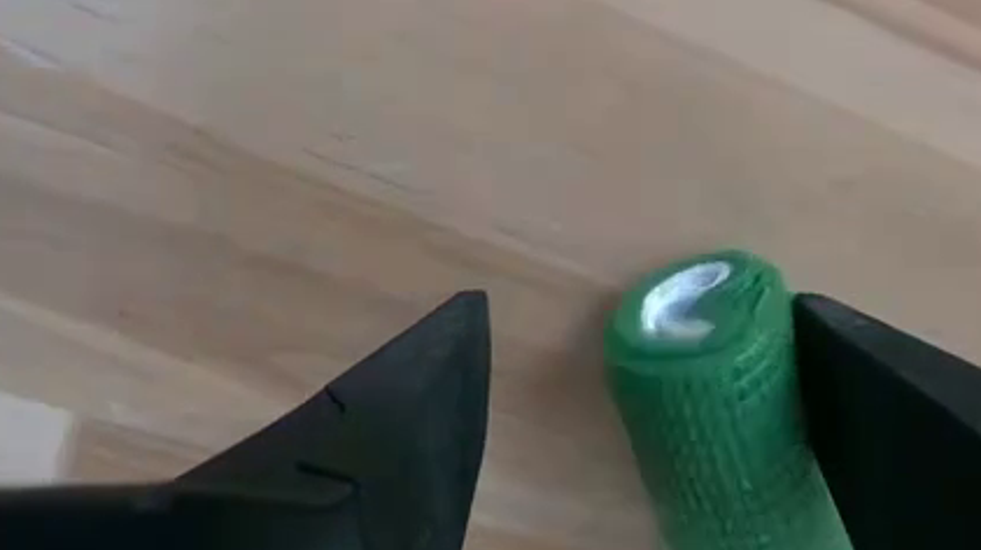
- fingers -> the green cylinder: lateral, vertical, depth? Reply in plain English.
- Seen from the gripper's frame, the fingertips reach the green cylinder by moving 0.3 in right, 0.1 in down and 0.6 in back.
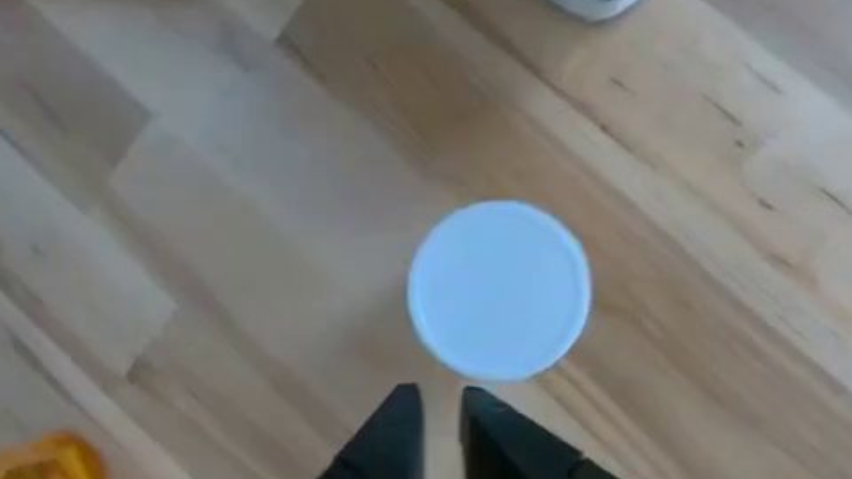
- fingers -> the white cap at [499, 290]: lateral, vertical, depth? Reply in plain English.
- Seen from the gripper's frame, the fingertips reach the white cap at [499, 290] by moving 0.4 in right, 0.8 in up and 0.4 in forward.
